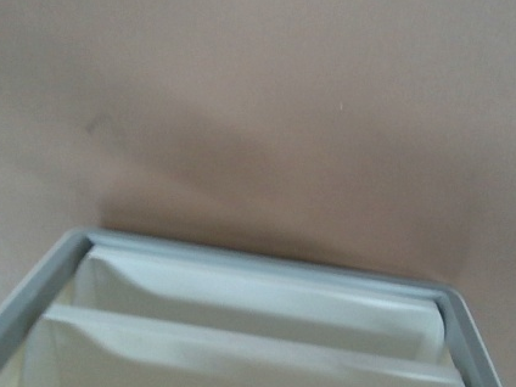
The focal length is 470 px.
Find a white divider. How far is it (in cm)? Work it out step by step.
Location: (160, 287)
Edges: (77, 275), (443, 333)
Span in pixels = √((443 - 77)² + (333 - 275)²) = 371 px
Real span ≈ 25.2 cm
Distance from the camera = focal length · real span / span in pixels = 470 · 25.2 / 371 = 31.9 cm
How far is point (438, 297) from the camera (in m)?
0.34
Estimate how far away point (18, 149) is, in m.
0.32
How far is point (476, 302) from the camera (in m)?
0.35
